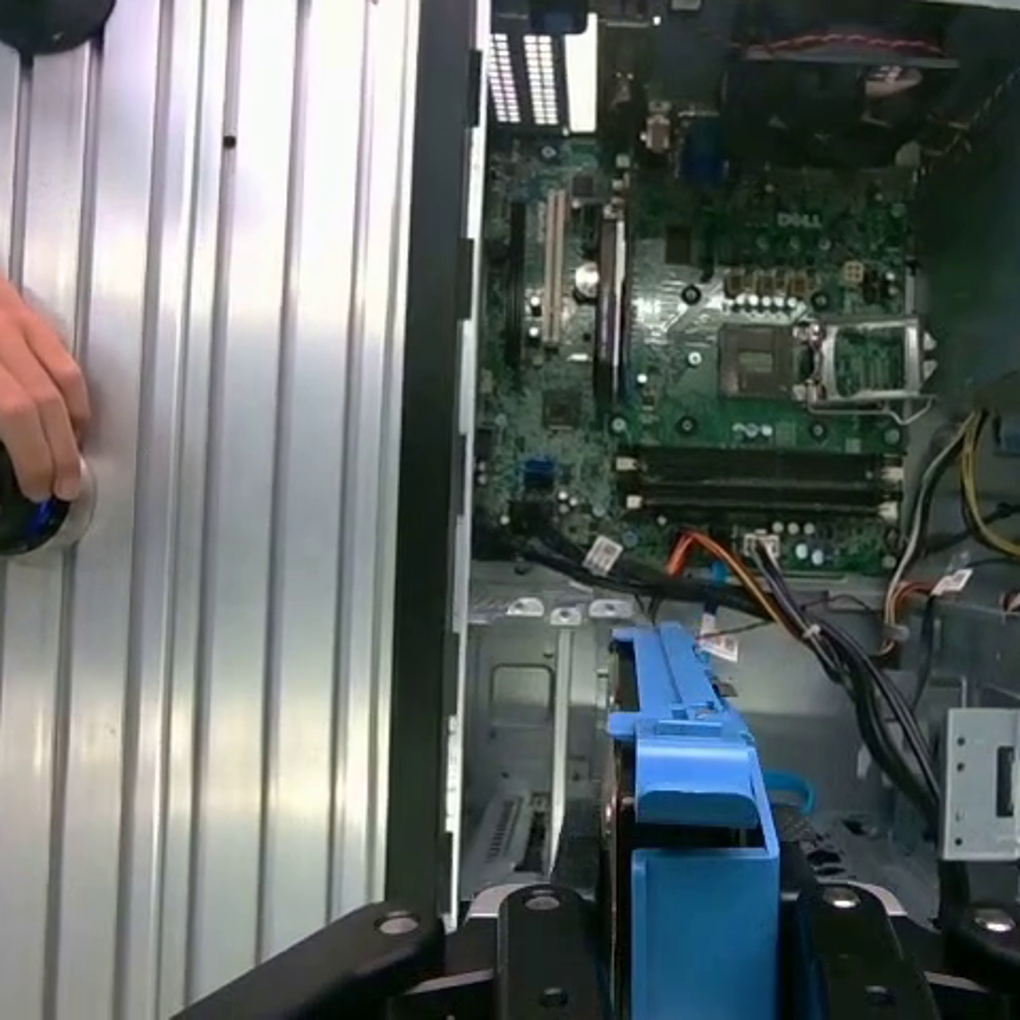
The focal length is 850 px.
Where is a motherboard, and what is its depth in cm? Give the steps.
Location: (700, 355)
Opposite edges: (686, 525), (709, 182)
Apparent size = sqrt((709 - 686)^2 + (525 - 182)^2) = 344 px
True size: about 20.0 cm
Distance from the camera = focal length * true size / apparent size = 850 * 20.0 / 344 = 49.4 cm
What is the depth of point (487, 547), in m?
0.458
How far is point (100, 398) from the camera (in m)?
0.489
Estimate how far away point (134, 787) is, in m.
0.481
